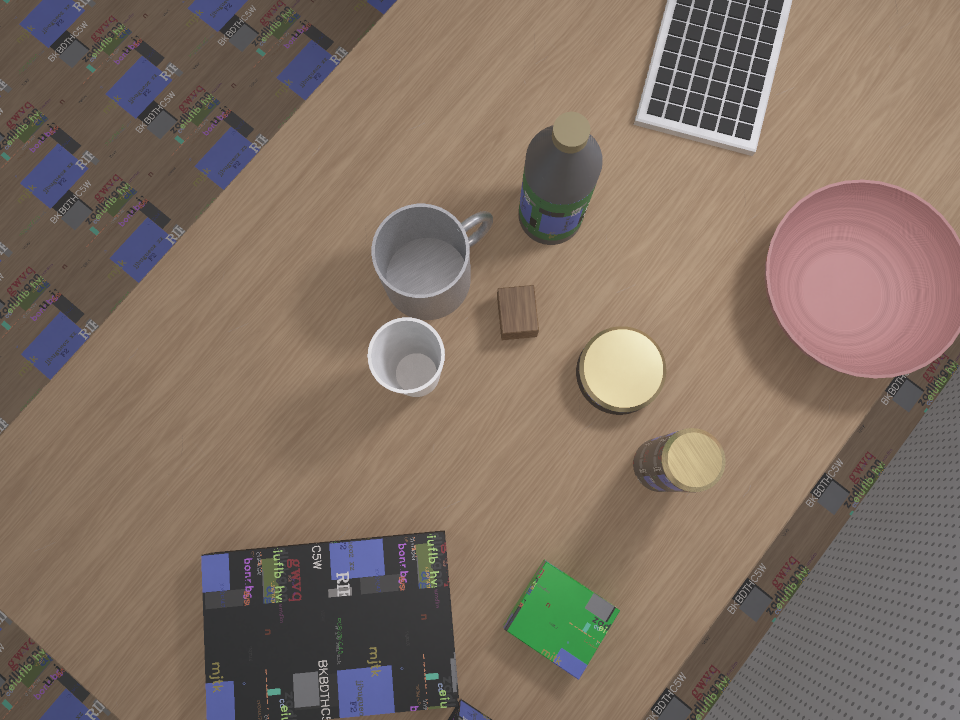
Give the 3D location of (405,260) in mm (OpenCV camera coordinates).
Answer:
(-77, -103, 813)

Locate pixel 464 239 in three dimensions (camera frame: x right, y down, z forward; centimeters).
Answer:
(-1.4, -11.1, 72.7)

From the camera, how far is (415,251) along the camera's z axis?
32.08 inches

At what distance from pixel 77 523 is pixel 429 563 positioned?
0.352 metres

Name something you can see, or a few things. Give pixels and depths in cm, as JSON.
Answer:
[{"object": "box", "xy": [561, 619], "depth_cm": 73.1}, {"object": "book", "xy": [329, 629], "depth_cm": 72.9}]

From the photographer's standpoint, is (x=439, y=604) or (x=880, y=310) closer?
(x=439, y=604)

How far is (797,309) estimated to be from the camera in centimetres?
80.2

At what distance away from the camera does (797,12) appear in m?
0.863

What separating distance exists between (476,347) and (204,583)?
34.4 cm

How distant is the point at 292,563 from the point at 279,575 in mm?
16

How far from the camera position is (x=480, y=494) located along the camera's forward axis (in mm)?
778

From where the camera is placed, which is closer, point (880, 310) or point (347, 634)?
point (347, 634)

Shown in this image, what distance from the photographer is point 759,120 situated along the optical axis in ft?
2.715

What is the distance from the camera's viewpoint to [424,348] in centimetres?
77.1

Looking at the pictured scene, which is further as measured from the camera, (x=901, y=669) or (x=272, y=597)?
(x=901, y=669)

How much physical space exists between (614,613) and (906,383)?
3.691ft

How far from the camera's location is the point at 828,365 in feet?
2.417

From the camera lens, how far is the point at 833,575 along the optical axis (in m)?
1.417
